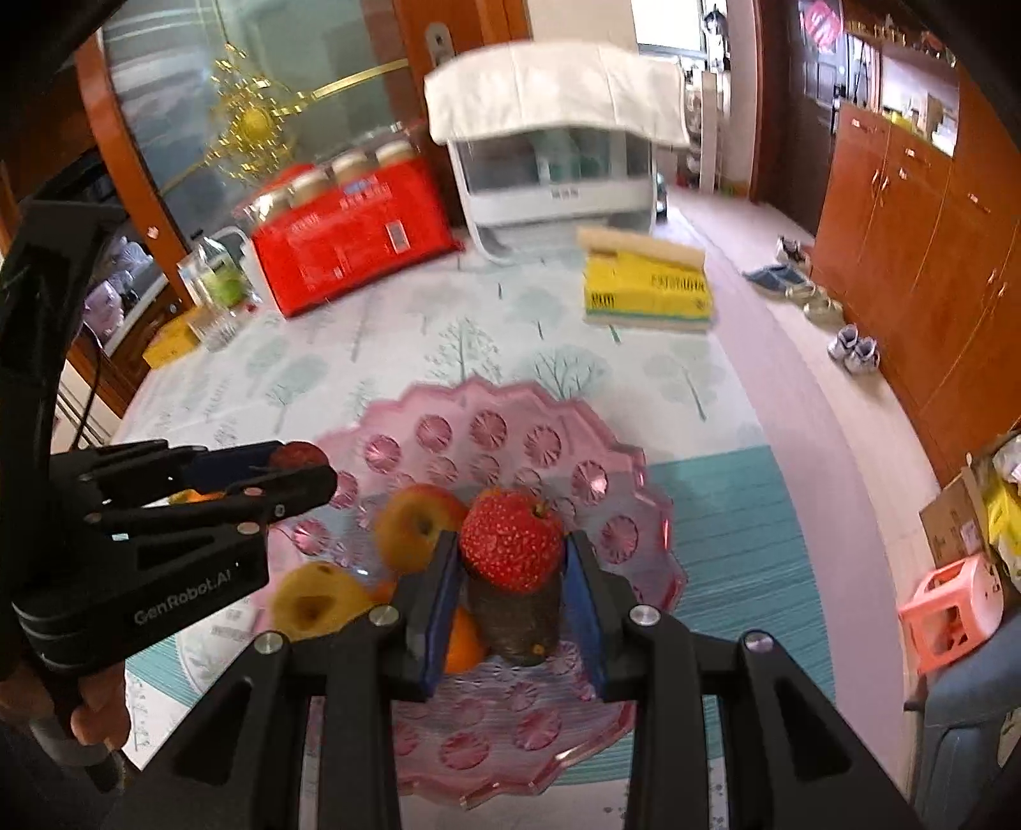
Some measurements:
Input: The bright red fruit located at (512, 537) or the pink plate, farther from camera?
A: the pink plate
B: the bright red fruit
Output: A
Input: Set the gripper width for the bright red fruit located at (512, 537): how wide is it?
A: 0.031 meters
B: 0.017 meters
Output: A
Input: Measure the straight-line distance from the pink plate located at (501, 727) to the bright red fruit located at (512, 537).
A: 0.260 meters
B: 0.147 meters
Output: B
